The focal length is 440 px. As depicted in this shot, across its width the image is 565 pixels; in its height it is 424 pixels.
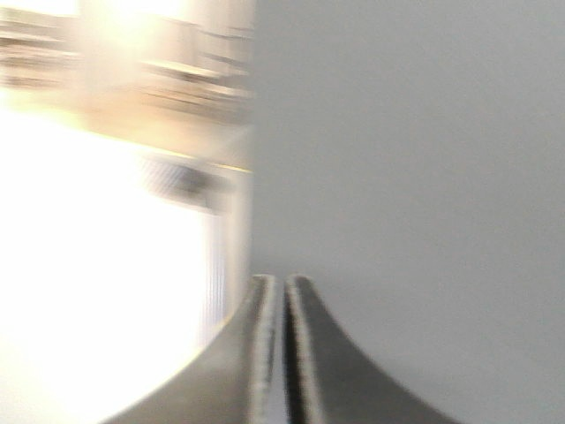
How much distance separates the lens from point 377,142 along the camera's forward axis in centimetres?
28.0

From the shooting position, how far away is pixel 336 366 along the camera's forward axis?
0.245 ft

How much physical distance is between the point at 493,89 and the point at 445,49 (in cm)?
4.0

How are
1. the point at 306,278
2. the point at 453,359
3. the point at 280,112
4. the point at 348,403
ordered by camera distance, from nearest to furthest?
the point at 348,403 < the point at 306,278 < the point at 453,359 < the point at 280,112

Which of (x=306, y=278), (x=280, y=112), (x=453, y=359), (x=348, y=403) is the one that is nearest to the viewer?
(x=348, y=403)

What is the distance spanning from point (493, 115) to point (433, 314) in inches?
5.01

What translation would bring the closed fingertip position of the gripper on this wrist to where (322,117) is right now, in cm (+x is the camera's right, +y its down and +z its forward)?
(2.8, -8.4, 17.5)

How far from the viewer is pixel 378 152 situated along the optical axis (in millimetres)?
276

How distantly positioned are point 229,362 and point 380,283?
21.4cm

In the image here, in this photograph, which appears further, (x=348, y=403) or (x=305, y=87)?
(x=305, y=87)

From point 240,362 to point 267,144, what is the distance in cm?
25.6

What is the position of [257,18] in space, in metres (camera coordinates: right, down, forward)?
(-0.018, -0.132, 0.322)

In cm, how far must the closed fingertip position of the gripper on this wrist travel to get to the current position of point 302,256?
21.3

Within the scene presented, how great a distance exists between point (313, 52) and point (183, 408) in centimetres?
26.1

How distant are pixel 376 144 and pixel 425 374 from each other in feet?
0.496

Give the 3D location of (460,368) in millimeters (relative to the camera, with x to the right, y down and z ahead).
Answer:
(110, 105, 271)

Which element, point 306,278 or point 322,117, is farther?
point 322,117

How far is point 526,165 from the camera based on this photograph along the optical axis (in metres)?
0.265

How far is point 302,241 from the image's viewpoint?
330 millimetres

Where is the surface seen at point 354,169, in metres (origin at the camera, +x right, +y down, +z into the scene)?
(0.049, -0.019, 0.295)

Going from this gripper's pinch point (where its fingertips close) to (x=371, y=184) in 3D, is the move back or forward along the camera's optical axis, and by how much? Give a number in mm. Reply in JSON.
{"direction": "forward", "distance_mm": 156}

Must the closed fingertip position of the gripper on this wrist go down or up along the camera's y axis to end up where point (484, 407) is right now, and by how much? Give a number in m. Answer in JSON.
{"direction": "down", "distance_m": 0.106}

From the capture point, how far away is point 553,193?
10.88 inches

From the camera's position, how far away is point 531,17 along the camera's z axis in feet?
0.866

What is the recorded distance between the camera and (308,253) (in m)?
0.327

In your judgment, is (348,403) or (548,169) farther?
(548,169)

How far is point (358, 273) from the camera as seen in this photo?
0.926 feet
